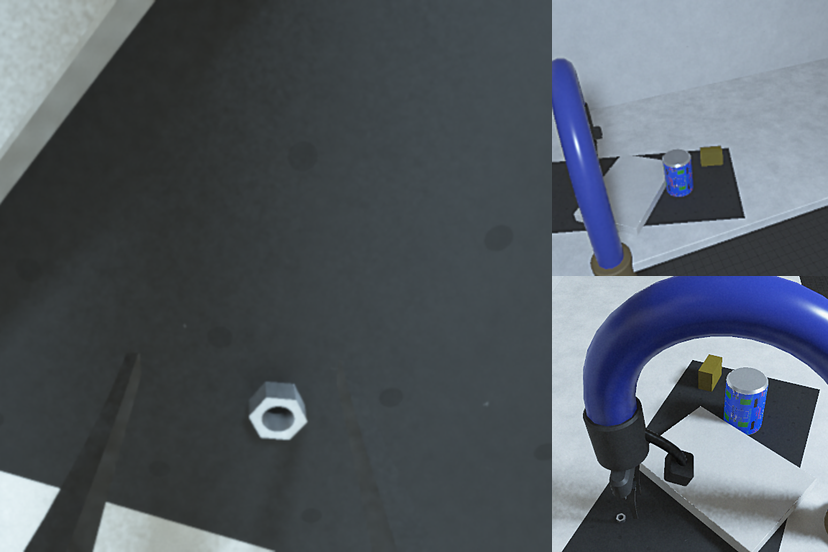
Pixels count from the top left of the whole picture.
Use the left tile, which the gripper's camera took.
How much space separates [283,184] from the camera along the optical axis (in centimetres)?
10.9

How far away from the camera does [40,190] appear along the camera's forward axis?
4.17 inches

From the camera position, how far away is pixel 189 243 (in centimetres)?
11.3

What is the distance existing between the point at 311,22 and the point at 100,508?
0.092 metres

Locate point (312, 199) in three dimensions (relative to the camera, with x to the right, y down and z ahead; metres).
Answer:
(0.008, -0.017, 0.111)

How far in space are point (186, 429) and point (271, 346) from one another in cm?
3.6

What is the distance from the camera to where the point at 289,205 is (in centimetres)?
11.1

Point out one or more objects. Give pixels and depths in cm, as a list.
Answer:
- nut (277, 421): 13.3 cm

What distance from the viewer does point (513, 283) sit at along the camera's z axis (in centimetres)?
12.2

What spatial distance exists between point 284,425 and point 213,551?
0.198 ft

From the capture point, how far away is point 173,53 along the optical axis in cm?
9.6

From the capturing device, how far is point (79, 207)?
0.108 m

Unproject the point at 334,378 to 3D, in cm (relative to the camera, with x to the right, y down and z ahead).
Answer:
(1.5, 2.7, 13.1)

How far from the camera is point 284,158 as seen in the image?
106 mm
